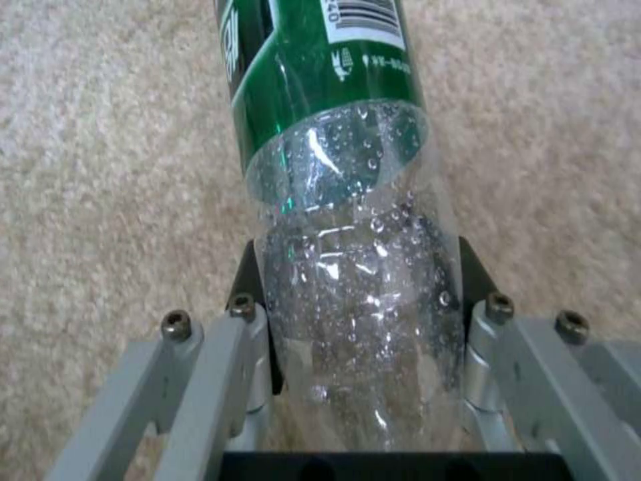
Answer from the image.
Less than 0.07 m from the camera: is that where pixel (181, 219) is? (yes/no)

no

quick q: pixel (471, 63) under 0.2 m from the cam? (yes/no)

yes

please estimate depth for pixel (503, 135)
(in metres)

0.125 m

